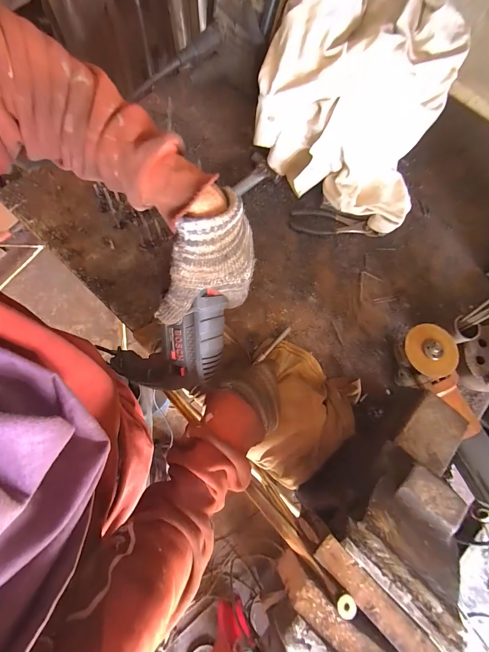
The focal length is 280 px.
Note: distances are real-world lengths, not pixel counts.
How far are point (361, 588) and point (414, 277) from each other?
0.493 meters

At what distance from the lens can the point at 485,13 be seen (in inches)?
21.60

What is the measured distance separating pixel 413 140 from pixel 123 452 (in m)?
0.697

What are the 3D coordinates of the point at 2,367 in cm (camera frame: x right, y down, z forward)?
(-17.8, 2.9, 19.8)

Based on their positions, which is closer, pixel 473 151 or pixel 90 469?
pixel 90 469

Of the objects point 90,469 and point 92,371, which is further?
point 92,371

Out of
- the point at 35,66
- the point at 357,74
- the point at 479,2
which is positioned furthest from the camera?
the point at 479,2

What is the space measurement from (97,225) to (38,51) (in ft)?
1.105

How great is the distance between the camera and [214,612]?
1071mm

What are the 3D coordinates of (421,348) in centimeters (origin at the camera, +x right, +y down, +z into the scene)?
(26.2, 3.0, 43.7)

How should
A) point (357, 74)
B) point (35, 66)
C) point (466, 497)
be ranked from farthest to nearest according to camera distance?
point (466, 497), point (357, 74), point (35, 66)

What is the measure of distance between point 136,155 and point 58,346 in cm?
18.9

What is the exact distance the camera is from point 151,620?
217 mm

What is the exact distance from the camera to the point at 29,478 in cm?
18.8

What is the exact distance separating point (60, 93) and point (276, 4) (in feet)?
1.476

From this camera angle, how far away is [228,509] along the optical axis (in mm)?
1283

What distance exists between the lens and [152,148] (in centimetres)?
22.5

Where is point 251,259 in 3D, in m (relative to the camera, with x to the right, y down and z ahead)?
(0.006, -0.078, 0.320)

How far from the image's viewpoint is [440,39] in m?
0.433

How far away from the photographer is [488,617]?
0.835 m

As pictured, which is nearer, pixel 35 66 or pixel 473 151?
pixel 35 66

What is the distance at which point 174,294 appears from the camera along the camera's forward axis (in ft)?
1.003

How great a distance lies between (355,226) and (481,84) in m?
0.456
